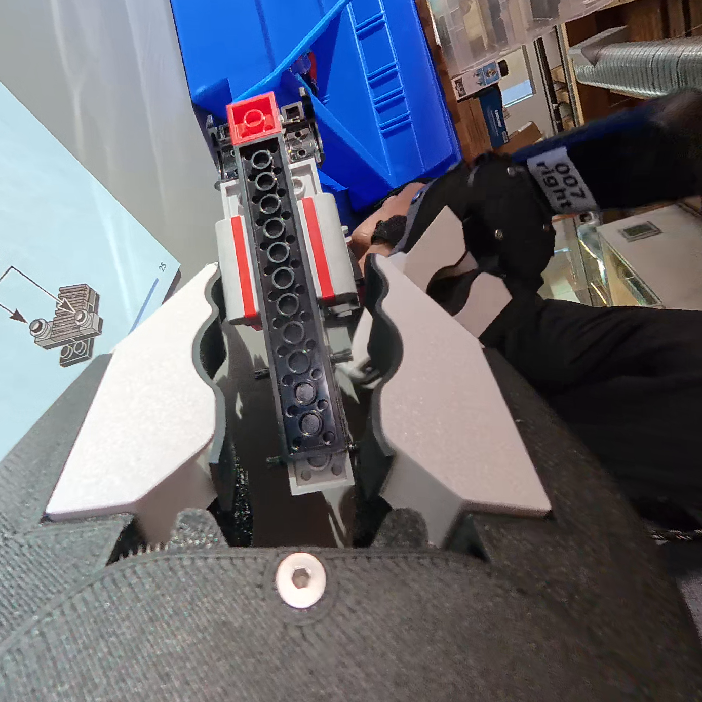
Need to know if pixel (670,3) is further from the camera than pixel (60,453). yes
How far do you reckon pixel (396,244) is from pixel (498,119)? Give it in inches. No need to be exact. Number only. 63
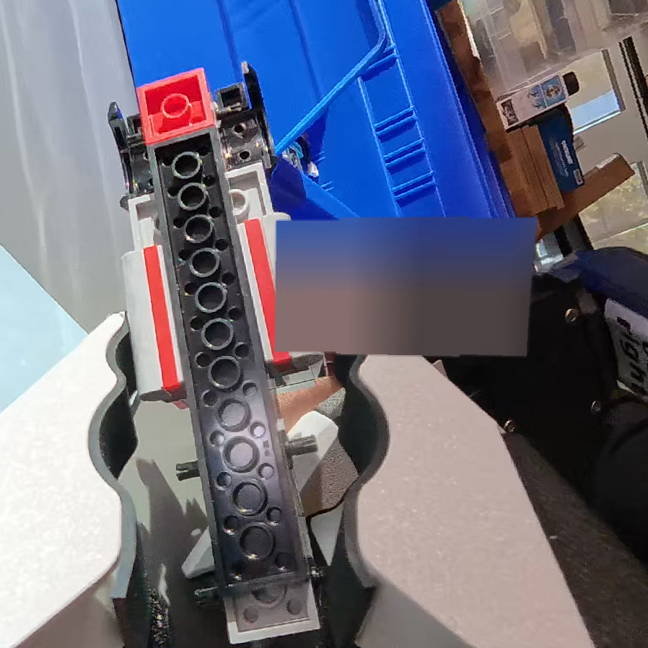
Need to know if pixel (438,78) is further from the camera than pixel (405,633). yes
How far do you reckon pixel (594,605) is from pixel (102,46)? Give it in inches. No need to be exact. Number only. 10
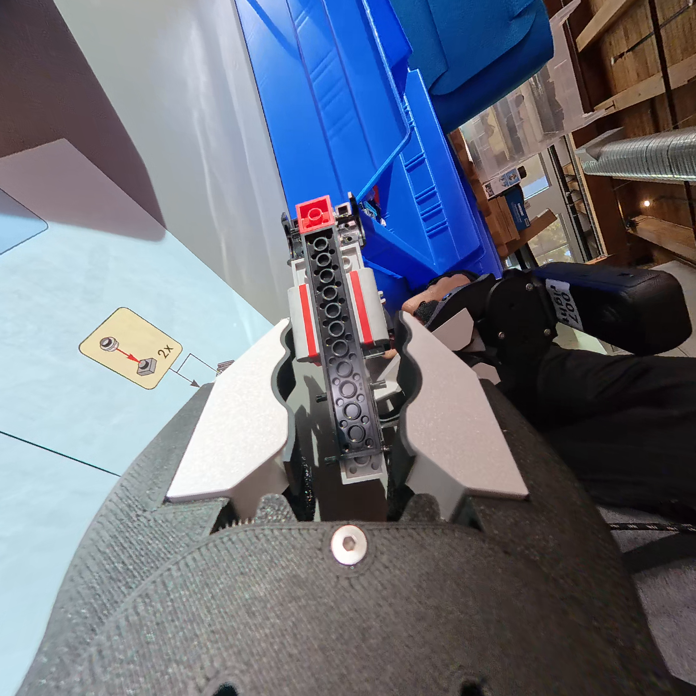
Need to know if pixel (40,170) is further from the camera than pixel (491,276). no
How far do you reckon pixel (491,276) is from pixel (320,462)? Give it in inches. No need to be exact. Number only. 7
